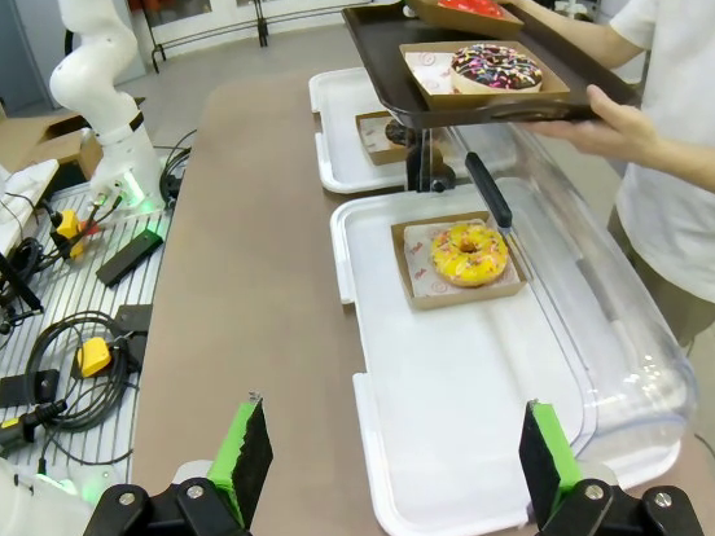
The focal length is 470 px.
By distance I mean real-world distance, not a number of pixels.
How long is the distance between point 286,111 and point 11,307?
69.1 centimetres

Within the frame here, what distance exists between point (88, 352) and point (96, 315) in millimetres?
88

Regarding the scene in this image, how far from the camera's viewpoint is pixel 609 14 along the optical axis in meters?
2.517

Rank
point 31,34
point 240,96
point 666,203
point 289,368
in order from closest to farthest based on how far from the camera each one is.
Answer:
point 289,368, point 666,203, point 240,96, point 31,34

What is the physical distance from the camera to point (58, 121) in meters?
2.528

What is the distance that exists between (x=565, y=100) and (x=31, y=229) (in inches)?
46.82

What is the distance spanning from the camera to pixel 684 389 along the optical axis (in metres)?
0.278

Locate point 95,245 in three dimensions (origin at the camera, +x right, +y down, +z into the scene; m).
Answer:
(-0.583, -0.054, 0.936)

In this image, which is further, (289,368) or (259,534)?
(289,368)

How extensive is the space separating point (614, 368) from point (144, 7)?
14.198 ft

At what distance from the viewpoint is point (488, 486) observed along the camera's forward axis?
1.268ft

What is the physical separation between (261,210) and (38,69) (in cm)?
400.1

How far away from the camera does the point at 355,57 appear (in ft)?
10.401

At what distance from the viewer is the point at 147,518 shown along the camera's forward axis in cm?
9.2

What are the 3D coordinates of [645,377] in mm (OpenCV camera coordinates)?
(198, 74, 276)

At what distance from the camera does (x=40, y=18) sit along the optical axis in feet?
9.489

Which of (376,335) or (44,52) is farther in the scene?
(44,52)

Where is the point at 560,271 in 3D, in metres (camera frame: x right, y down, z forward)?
(0.148, 0.002, 0.323)

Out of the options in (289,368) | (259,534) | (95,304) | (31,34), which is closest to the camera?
(259,534)

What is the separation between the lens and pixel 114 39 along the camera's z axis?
0.778 m

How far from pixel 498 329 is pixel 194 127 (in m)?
2.646

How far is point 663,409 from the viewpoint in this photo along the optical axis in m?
0.267

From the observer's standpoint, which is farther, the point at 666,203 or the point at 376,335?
the point at 666,203
